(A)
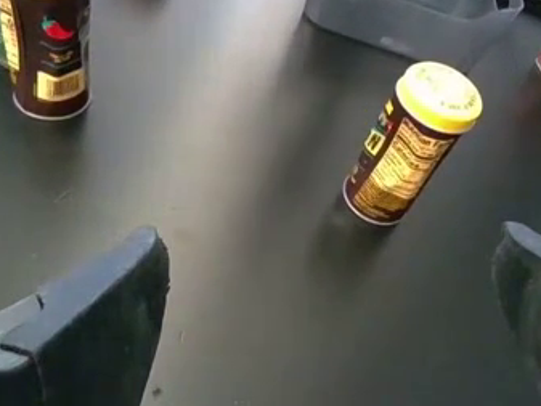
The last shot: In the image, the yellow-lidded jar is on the right.
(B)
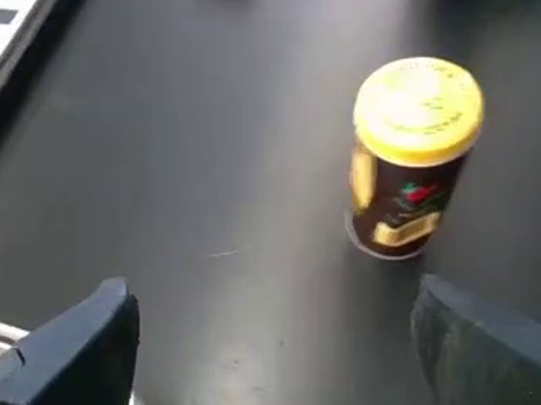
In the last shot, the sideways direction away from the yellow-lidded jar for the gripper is left.
